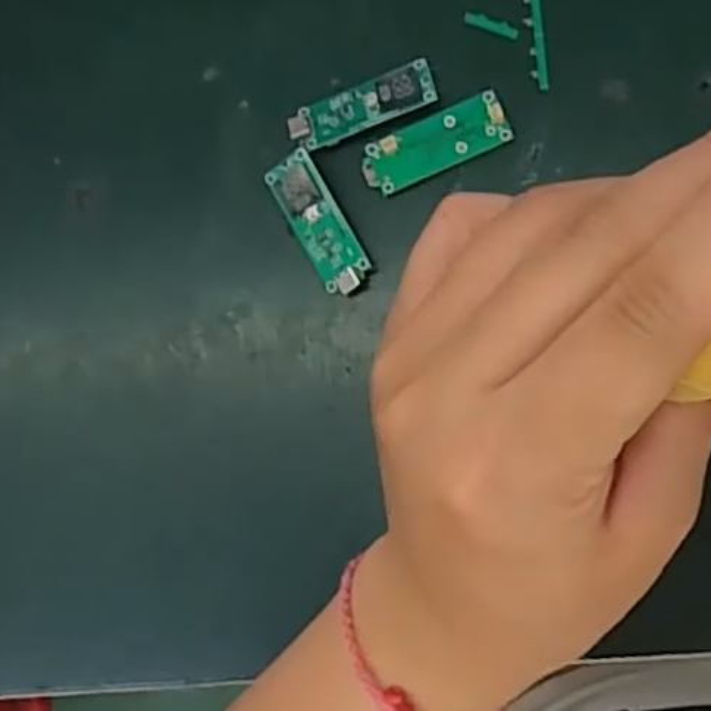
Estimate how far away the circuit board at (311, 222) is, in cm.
29.0
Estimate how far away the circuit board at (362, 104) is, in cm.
29.2
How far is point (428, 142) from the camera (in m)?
0.286
